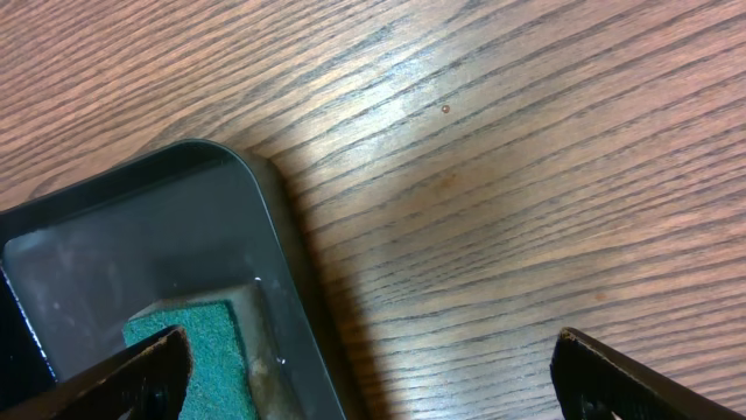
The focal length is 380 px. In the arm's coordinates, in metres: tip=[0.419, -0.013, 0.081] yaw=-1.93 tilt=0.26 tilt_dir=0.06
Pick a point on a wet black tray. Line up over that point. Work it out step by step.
Wet black tray: at (175, 226)
Where the gripper would land: (390, 247)
Offset right in the picture ≈ -0.109 m
Offset up in the picture ≈ 0.007 m
Picture right, in the arm's axes = (cos(yaw), sin(yaw)) = (cos(-1.93), sin(-1.93)) = (-0.352, -0.936)
Picture up, in the arm's axes = (-sin(yaw), cos(yaw)) = (0.936, -0.352)
Move = offset right × picture right + offset up × picture up = -0.109 × (-0.352, -0.936) + 0.007 × (0.936, -0.352) = (0.045, 0.100) m
Target = tip + move = (0.419, -0.013) + (0.045, 0.100) = (0.464, 0.087) m
Distance to move = √(0.045² + 0.100²) = 0.110 m
Lined up before the move (within 0.02 m)? 0.110 ≥ 0.02, so no
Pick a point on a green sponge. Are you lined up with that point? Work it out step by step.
Green sponge: at (218, 397)
Where the gripper would land: (390, 247)
Offset right in the picture ≈ -0.076 m
Offset up in the picture ≈ -0.065 m
Picture right, in the arm's axes = (cos(yaw), sin(yaw)) = (cos(-1.93), sin(-1.93)) = (-0.352, -0.936)
Picture up, in the arm's axes = (-sin(yaw), cos(yaw)) = (0.936, -0.352)
Move = offset right × picture right + offset up × picture up = -0.076 × (-0.352, -0.936) + (-0.065) × (0.936, -0.352) = (-0.034, 0.094) m
Target = tip + move = (0.419, -0.013) + (-0.034, 0.094) = (0.385, 0.081) m
Distance to move = √((-0.034)² + 0.094²) = 0.100 m
Lined up (within 0.02 m)? 0.100 ≥ 0.02, so no
